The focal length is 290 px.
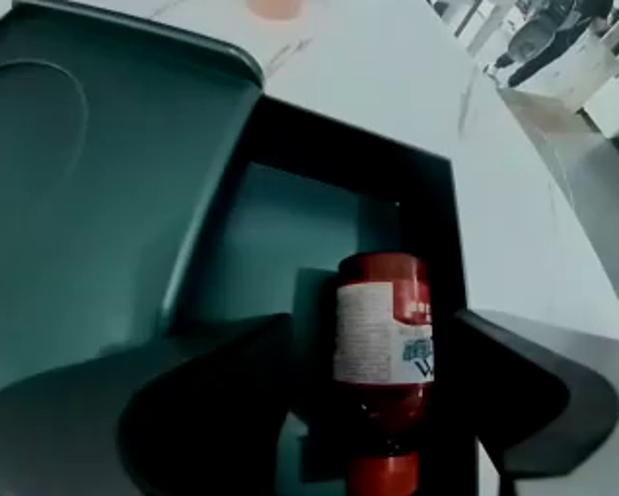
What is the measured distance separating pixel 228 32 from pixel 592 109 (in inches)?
150.86

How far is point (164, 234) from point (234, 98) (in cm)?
5.9

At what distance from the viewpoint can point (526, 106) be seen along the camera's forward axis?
195.5cm

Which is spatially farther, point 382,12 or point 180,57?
point 382,12

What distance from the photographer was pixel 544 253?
220 mm

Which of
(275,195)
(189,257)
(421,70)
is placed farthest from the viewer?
(421,70)

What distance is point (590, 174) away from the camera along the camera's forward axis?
1657mm

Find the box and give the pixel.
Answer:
(302, 209)

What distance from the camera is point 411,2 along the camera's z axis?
1.038 ft

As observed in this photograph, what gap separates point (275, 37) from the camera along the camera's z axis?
8.88 inches

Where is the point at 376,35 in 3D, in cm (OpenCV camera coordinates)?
(6.7, -23.3, 26.3)

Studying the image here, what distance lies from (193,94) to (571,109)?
152.43 inches

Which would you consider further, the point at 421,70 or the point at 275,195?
the point at 421,70

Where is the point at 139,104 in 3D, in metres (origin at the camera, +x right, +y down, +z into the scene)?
(-0.064, -0.048, 0.094)

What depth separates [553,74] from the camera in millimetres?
2201

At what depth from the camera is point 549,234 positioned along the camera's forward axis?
229mm

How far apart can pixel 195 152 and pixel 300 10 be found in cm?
24.9

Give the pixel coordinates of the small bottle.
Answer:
[382,354]

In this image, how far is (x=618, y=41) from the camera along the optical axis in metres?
1.443
